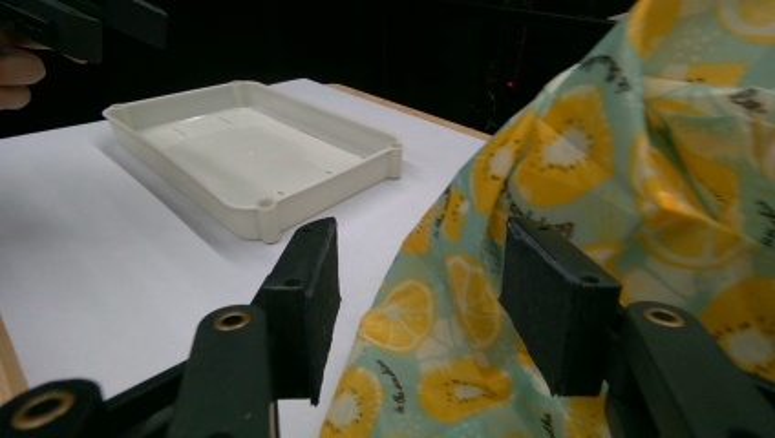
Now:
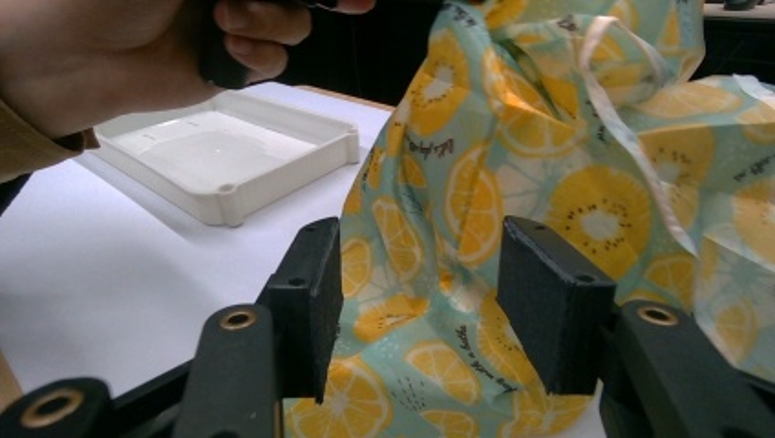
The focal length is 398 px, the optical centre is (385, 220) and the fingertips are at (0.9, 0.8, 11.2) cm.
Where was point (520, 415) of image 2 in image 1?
out of view
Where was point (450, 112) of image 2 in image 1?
[578, 191]
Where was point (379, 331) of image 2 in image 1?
[451, 406]
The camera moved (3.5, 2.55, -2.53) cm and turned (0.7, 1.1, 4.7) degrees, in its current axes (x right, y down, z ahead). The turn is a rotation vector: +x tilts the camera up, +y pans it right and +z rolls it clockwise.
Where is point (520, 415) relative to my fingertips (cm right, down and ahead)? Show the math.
Match in image 1: out of view, so can't triangulate
Estimated depth ≈ 16.5 cm
Right of the camera = (x - centre x) · depth / focal length = (520 - 385) · 16.5 / 398 = 5.6 cm
Down from the camera = (y - centre y) · depth / focal length = (415 - 220) · 16.5 / 398 = 8.1 cm
Offset = (right, down, depth) - fingertips = (5.6, 8.1, 16.5) - (0.9, 0.8, 11.2) = (4.7, 7.3, 5.3) cm
If I closed now, would that point be between the fingertips? no
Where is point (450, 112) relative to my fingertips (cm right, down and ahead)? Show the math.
Match in image 1: (578, 191)
Lens distortion: small
With the camera's turn undone = (578, 191) rotated by (-0.7, -1.1, -4.7) degrees = (566, 181)
Shift in x = 566 - 450 = 116 px
Pixels from centre = 566 - 385 = 181 px
Depth = (focal length · move right - pixels from centre · move ahead) / shift = (398 · 3.5 - 181 · (-2.53)) / 116 = (1393 - (-457.93)) / 116 = 1850.93 / 116 = 16.0 cm
Right of the camera = (x - centre x) · depth / focal length = (450 - 385) · 16.0 / 398 = 2.6 cm
Down from the camera = (y - centre y) · depth / focal length = (112 - 220) · 16.0 / 398 = -4.3 cm
Offset = (right, down, depth) - fingertips = (2.6, -4.3, 16.0) - (0.9, 0.8, 11.2) = (1.7, -5.1, 4.8) cm
If I closed now, would that point be between the fingertips? no
